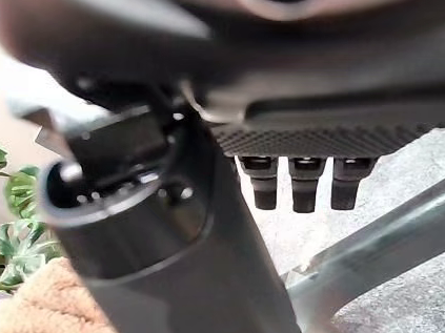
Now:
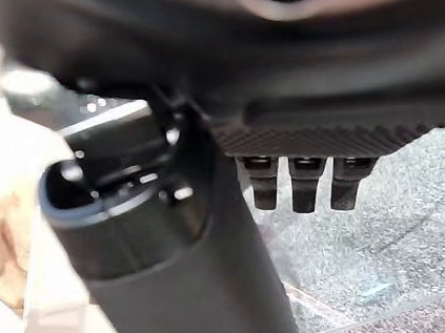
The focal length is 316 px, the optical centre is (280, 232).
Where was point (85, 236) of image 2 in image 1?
on the gripper
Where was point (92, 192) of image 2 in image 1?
on the gripper
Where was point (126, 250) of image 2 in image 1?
on the gripper
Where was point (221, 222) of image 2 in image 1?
on the gripper
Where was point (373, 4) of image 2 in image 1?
on the gripper
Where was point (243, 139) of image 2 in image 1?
on the gripper
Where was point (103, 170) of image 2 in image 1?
on the gripper
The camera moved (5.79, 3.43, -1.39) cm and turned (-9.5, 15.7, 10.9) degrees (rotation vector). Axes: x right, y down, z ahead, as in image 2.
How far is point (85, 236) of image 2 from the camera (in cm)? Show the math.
Match in image 1: it moves with the camera, so can't triangulate
Estimated depth ~ 6.8 cm
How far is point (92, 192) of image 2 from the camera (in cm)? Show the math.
Match in image 1: it moves with the camera, so can't triangulate
Estimated depth ~ 7.1 cm
